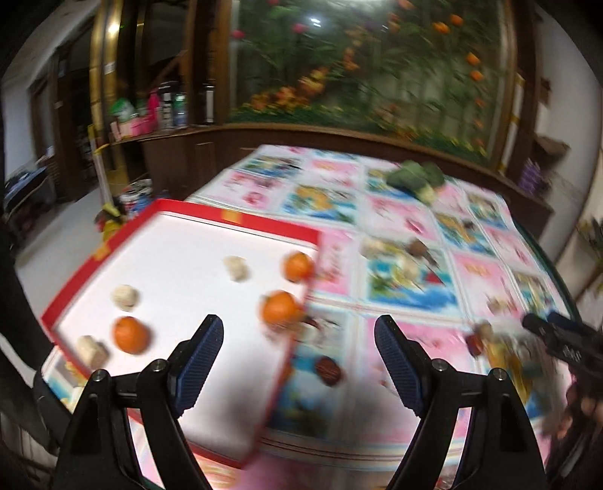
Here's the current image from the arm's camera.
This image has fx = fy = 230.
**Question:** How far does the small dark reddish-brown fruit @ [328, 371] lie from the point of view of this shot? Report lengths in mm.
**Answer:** The camera is 162 mm from the small dark reddish-brown fruit @ [328, 371].

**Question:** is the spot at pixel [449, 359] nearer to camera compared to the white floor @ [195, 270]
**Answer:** Yes

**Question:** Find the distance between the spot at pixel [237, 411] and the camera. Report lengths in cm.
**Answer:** Close to 13.9 cm.

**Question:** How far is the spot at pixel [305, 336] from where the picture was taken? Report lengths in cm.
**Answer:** 20.3 cm.

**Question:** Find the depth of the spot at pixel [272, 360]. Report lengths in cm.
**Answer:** Around 17.6 cm.

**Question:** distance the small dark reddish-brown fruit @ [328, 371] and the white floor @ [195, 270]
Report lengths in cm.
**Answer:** Around 17.8 cm.

